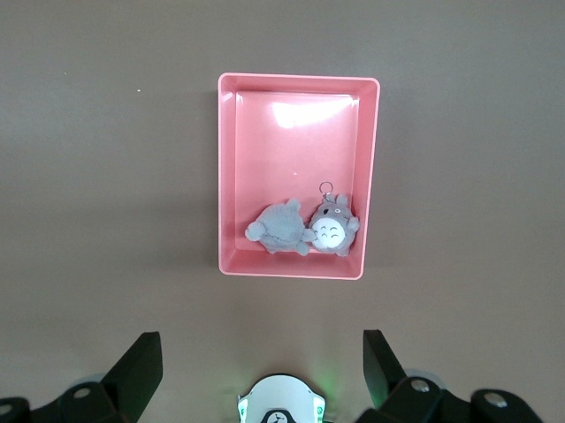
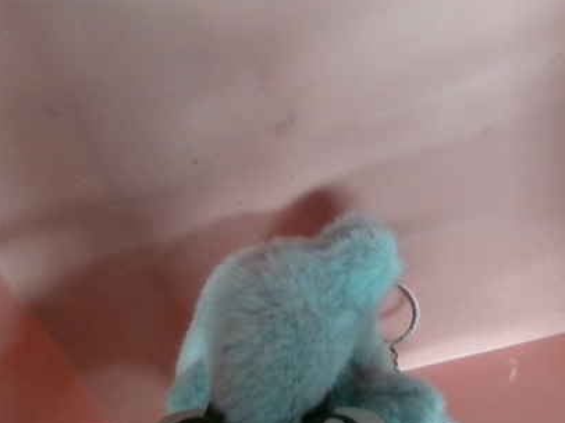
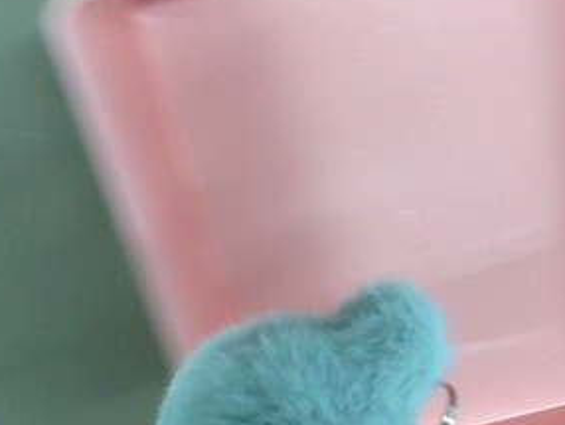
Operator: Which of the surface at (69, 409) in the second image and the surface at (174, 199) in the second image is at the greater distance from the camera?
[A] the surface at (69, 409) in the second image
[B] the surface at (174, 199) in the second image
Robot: [A] the surface at (69, 409) in the second image
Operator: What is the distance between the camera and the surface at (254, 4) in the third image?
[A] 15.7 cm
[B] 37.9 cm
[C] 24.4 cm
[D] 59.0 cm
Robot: [B] 37.9 cm
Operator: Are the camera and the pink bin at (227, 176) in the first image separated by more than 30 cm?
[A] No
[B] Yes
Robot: [B] Yes
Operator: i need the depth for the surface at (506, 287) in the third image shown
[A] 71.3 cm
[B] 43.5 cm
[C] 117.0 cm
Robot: [B] 43.5 cm
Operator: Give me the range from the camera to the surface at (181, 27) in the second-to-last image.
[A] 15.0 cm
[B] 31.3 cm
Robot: [A] 15.0 cm
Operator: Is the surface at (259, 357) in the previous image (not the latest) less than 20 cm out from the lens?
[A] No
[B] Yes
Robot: [B] Yes
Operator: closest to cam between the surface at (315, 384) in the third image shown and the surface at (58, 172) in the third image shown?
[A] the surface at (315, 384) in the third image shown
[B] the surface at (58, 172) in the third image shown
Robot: [A] the surface at (315, 384) in the third image shown
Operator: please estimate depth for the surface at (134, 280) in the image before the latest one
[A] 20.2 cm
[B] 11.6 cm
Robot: [A] 20.2 cm
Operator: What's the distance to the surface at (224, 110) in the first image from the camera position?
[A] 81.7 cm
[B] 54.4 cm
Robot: [B] 54.4 cm
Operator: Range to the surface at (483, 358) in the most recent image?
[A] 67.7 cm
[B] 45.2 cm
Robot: [B] 45.2 cm
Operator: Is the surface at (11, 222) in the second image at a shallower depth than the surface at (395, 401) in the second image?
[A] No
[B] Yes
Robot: [A] No
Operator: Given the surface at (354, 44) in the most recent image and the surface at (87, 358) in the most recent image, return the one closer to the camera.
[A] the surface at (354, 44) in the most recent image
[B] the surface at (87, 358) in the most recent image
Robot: [A] the surface at (354, 44) in the most recent image
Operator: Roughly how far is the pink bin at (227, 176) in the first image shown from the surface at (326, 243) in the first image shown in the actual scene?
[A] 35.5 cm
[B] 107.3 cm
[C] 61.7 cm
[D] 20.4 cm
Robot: [D] 20.4 cm
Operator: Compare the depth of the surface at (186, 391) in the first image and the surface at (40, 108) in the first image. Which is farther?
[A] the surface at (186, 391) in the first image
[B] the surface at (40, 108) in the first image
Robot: [A] the surface at (186, 391) in the first image
